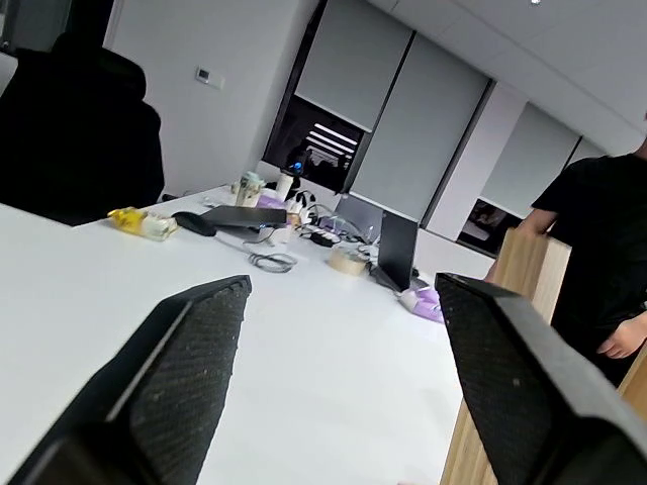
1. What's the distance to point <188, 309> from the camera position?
6.6 cm
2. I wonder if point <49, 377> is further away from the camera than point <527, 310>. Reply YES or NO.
YES
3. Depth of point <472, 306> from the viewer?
7.6 cm
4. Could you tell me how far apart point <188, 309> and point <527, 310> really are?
7.4 cm
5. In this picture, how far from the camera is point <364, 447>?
29.6 cm
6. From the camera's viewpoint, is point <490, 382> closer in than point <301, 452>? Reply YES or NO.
YES
